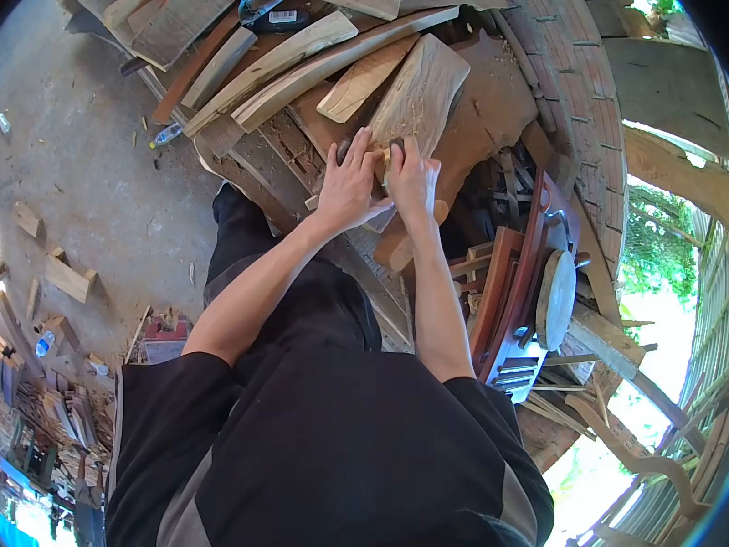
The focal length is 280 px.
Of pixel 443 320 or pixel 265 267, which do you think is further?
pixel 443 320

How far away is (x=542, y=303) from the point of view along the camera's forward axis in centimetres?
61.9

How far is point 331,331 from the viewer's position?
1.415 feet

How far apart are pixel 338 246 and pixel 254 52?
525 mm

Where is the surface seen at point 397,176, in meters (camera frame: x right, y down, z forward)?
(0.054, -0.155, 0.429)

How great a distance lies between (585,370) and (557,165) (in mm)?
1891

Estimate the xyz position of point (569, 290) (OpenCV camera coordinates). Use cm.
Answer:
(66.0, 4.8, 71.7)

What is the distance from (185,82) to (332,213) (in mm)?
374

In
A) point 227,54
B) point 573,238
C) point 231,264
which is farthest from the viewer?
point 573,238

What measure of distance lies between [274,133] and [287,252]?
26.8 cm

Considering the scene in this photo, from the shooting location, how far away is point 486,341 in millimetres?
664

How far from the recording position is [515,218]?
88.6cm

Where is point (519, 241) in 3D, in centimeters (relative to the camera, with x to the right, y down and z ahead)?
(39.6, -8.2, 63.2)

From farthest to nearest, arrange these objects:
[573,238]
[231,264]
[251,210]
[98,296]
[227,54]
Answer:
[98,296] > [573,238] > [251,210] > [231,264] > [227,54]

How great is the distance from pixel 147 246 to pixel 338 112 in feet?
4.102

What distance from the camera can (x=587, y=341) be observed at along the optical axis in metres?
1.104

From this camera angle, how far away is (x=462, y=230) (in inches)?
35.21

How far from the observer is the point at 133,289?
1.146m

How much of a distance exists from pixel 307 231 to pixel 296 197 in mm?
278

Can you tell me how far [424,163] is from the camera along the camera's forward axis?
40.9 centimetres

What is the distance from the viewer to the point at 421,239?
0.431 meters

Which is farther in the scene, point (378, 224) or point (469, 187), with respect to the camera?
point (469, 187)

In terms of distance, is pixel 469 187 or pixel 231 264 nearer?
pixel 231 264
